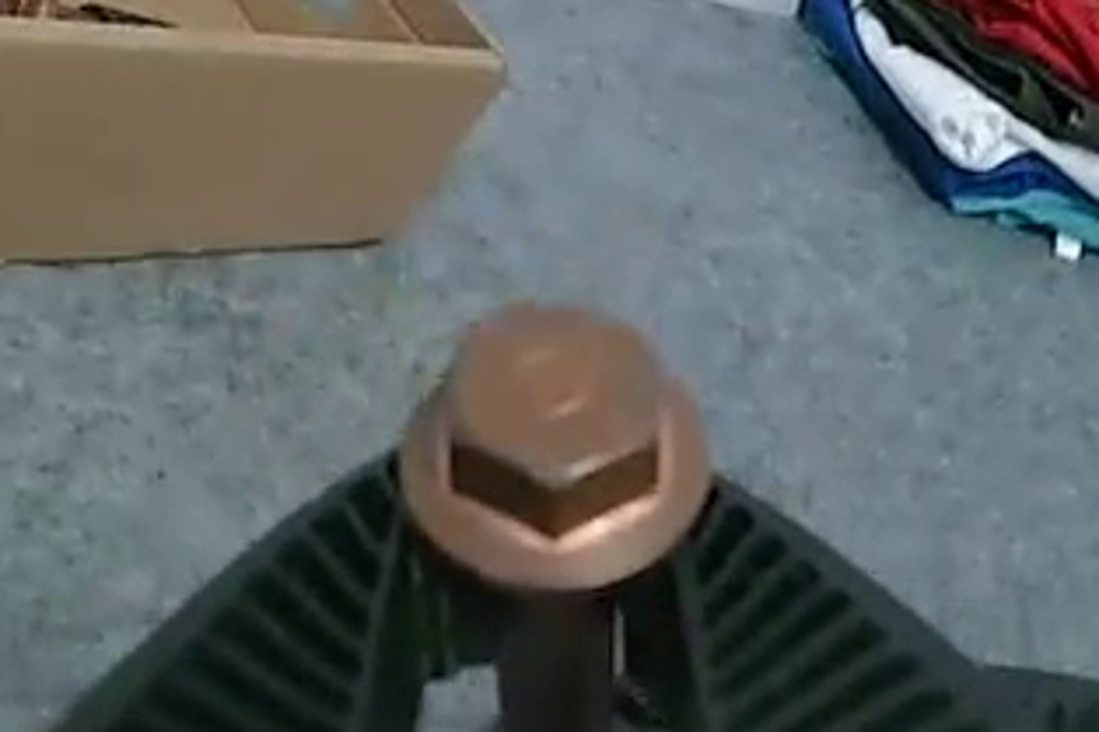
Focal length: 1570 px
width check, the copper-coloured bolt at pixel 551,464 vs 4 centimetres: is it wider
Nope.
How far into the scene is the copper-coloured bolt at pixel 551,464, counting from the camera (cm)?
11.0
